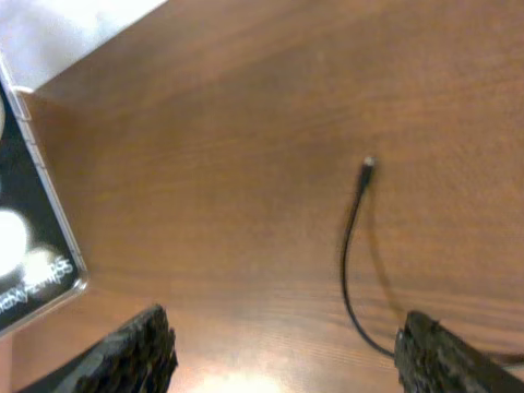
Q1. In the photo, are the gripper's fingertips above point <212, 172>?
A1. no

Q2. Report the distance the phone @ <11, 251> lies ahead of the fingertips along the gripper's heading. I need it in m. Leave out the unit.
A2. 0.078

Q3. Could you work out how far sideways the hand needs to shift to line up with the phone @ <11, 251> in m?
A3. left: 0.142

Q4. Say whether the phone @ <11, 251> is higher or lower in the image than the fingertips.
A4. higher

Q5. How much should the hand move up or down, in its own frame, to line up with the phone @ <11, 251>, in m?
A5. down: 0.029

